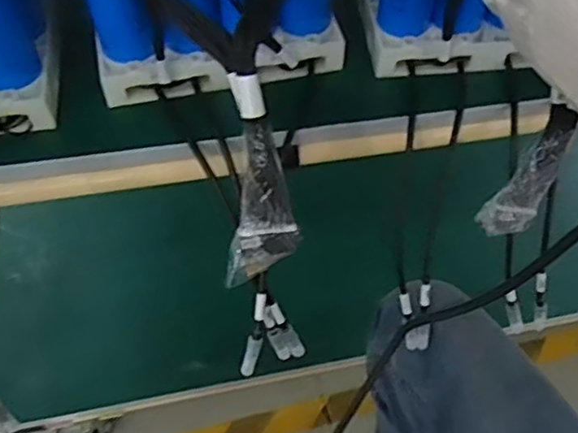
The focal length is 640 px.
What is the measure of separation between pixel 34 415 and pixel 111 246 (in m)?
0.245

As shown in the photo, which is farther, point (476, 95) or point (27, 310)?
point (27, 310)

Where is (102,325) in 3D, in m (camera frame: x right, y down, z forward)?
(-0.259, 0.150, 0.927)

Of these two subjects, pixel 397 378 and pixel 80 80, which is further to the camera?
pixel 397 378

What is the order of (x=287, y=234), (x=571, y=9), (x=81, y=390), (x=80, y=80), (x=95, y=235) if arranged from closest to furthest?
(x=571, y=9) → (x=287, y=234) → (x=80, y=80) → (x=81, y=390) → (x=95, y=235)

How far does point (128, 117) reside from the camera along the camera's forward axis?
458mm

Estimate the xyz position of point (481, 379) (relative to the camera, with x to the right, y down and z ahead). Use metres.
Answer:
(0.160, 0.135, 0.534)

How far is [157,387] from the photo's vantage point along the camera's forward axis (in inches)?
35.74

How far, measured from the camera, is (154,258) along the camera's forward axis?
3.148ft

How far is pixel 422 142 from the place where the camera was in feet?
1.554

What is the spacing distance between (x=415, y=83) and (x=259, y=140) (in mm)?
206

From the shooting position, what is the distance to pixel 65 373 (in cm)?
89.0

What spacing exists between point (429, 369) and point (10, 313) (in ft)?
2.028

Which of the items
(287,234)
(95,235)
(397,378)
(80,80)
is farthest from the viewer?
(95,235)

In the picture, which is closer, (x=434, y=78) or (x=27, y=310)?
(x=434, y=78)

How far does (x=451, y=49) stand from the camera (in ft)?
1.513

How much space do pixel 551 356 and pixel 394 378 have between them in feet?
1.910

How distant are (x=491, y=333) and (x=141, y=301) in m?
0.533

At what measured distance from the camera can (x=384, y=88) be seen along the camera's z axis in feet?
1.569

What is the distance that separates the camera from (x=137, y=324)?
3.053 ft

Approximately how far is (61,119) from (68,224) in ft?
1.882

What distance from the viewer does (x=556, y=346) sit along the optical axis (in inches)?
41.73

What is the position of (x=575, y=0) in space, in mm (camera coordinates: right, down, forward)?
(116, -87, 247)
